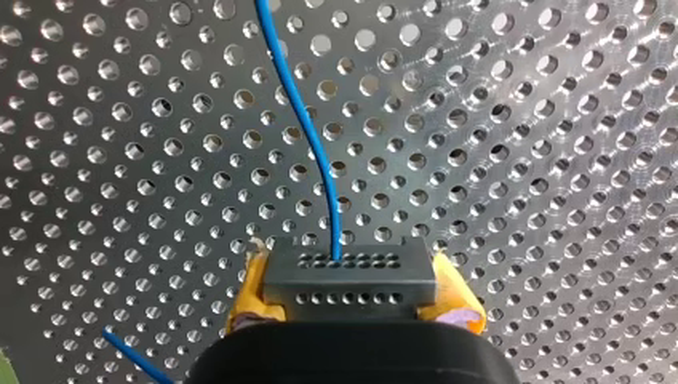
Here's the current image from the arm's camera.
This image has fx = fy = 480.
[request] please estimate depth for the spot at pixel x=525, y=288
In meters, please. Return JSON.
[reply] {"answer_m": 0.274}
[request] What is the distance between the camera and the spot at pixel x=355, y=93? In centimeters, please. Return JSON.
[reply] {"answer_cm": 22.7}
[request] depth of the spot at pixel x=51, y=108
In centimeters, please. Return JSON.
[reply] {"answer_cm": 23.4}
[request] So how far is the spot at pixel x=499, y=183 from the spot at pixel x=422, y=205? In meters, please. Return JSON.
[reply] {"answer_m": 0.041}
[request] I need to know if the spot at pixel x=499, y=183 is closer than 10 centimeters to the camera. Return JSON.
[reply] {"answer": false}
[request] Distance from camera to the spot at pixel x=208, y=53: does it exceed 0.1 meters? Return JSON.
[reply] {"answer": true}
